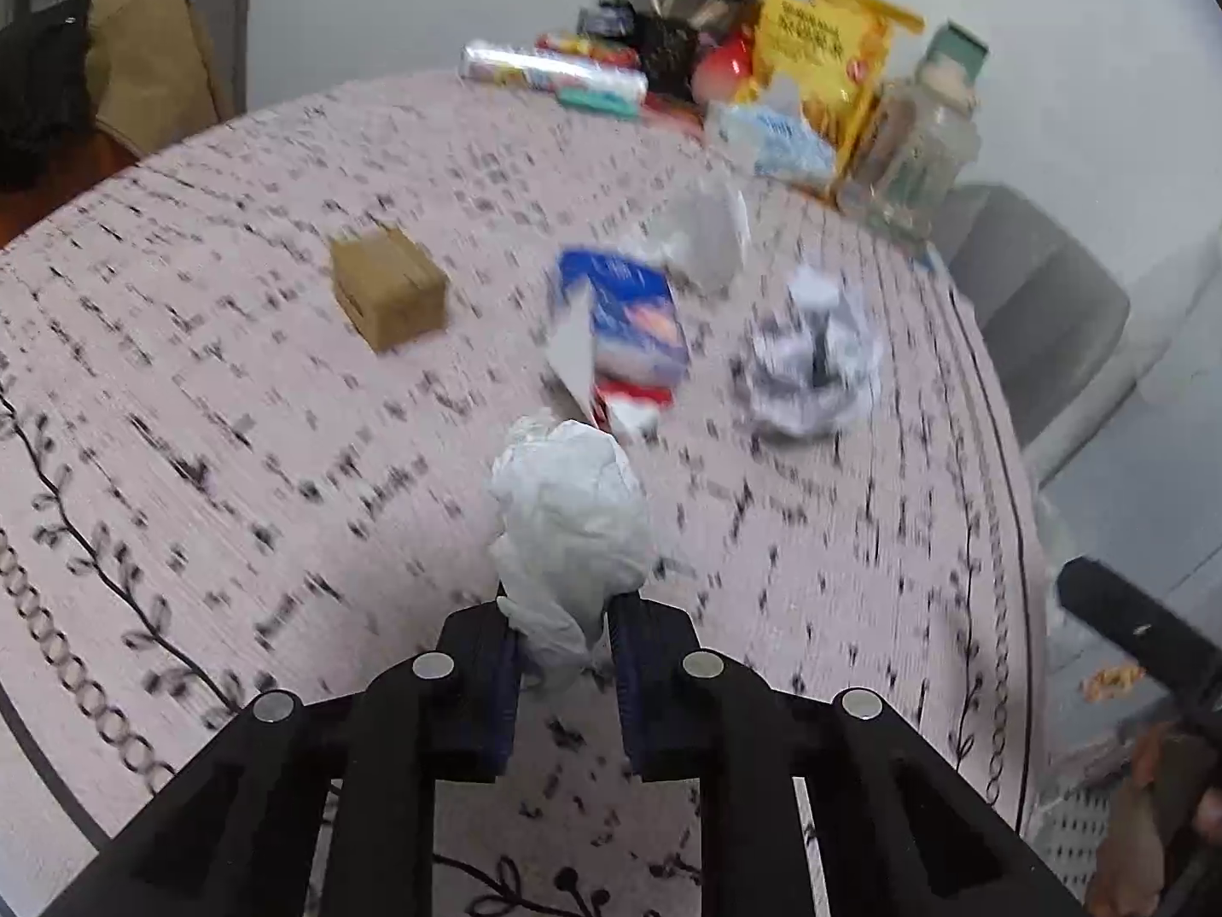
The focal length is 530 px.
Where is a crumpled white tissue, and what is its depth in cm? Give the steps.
Pixel: (568, 521)
Opposite edges: (492, 562), (651, 531)
Size in pixels = sqrt((651 - 492)^2 + (562 - 531)^2) = 162 px
Physical size: about 3.3 cm
Distance from the camera = focal length * physical size / size in pixels = 530 * 3.3 / 162 = 10.8 cm
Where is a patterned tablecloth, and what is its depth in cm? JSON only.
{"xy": [137, 401], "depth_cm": 14.9}
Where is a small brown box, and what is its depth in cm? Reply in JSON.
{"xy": [389, 290], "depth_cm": 17.6}
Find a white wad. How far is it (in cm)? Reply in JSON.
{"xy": [701, 235], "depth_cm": 24.0}
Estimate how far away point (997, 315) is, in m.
0.625
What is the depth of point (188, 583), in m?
0.119
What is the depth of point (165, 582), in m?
0.117
